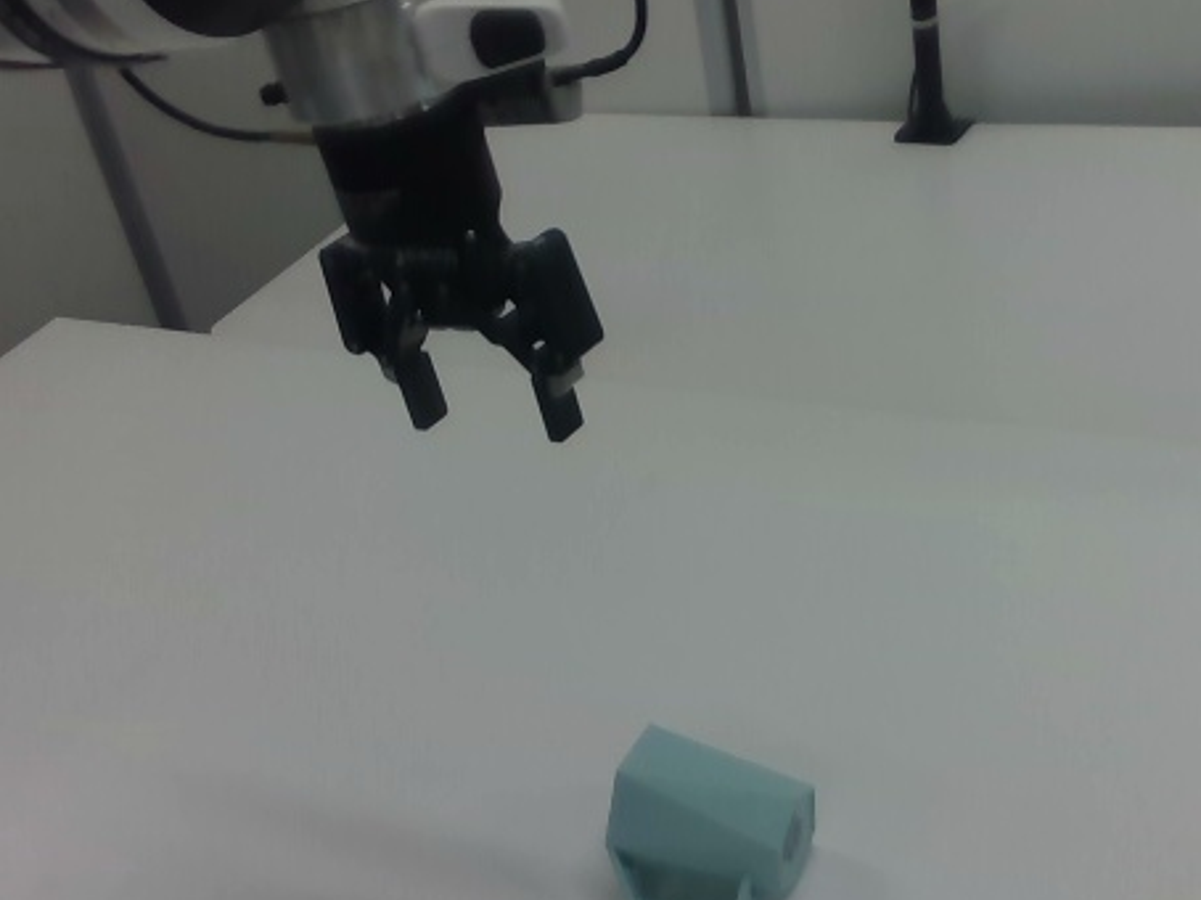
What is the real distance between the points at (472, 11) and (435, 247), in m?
0.11
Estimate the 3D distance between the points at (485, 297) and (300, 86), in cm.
12.6
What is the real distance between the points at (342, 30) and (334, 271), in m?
0.15
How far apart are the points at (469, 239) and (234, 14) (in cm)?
16.1
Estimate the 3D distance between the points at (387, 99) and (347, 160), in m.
0.04
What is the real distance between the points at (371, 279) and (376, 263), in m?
0.03
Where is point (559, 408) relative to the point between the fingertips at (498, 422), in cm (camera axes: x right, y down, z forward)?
3.4, -0.5, -4.1
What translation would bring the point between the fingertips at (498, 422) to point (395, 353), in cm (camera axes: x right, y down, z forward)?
-5.1, -3.4, -0.4
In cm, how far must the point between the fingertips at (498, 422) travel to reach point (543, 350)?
7.2
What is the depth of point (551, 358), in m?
0.76
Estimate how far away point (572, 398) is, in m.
0.77
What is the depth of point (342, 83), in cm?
68.7
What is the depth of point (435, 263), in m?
0.76
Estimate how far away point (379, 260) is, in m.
0.78
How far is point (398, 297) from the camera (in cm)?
77.6
